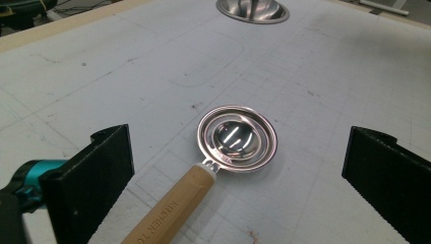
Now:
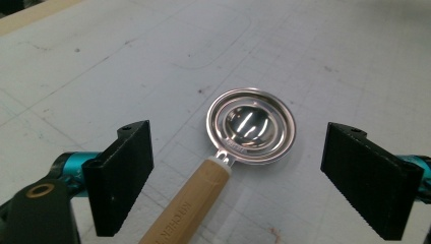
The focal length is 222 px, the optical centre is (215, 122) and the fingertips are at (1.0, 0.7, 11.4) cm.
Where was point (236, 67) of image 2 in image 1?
[227, 87]
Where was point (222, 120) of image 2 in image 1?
[211, 132]
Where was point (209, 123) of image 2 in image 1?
[200, 134]
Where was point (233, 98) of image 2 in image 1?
[222, 113]
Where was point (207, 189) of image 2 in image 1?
[193, 191]
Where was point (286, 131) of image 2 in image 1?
[268, 145]
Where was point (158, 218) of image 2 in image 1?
[145, 216]
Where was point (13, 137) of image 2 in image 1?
[17, 138]
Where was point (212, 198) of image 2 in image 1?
[197, 200]
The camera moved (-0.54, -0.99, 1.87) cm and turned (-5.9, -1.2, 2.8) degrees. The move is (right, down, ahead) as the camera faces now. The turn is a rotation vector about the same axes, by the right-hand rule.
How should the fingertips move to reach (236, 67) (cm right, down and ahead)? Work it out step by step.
In image 1: (227, 87)
Lens distortion: small
Without the rotation = (227, 87) rotated by (5.9, 1.2, -2.8) degrees = (230, 62)
Shift in x = 230 - 236 = -6 px, too small to triangulate
Estimated depth ≈ 24.2 cm
Right of the camera = (x - centre x) · depth / focal length = (236 - 215) · 24.2 / 222 = 2.3 cm
Down from the camera = (y - centre y) · depth / focal length = (67 - 122) · 24.2 / 222 = -6.0 cm
From the fingertips = (right, down, depth) - fingertips = (2.3, -6.0, 24.2) - (1.0, 0.7, 11.4) = (1.3, -6.7, 12.8) cm
Between the fingers? no
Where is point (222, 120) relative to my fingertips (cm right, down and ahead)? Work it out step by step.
In image 1: (211, 132)
Lens distortion: small
Without the rotation = (211, 132) rotated by (5.9, 1.2, -2.8) degrees = (216, 109)
Shift in y = 109 - 120 = -11 px
Pixels from centre = 109 - 122 = -13 px
Depth = (focal length · move down - pixels from centre · move ahead) / shift = (222 · (-0.99) - (-13) · 1.87) / (-11) = (-219.78 - (-24.31)) / (-11) = -195.47 / (-11) = 17.8 cm
Right of the camera = (x - centre x) · depth / focal length = (222 - 215) · 17.8 / 222 = 0.6 cm
Down from the camera = (y - centre y) · depth / focal length = (120 - 122) · 17.8 / 222 = -0.2 cm
From the fingertips = (right, down, depth) - fingertips = (0.6, -0.2, 17.8) - (1.0, 0.7, 11.4) = (-0.4, -0.9, 6.4) cm
Between the fingers? no
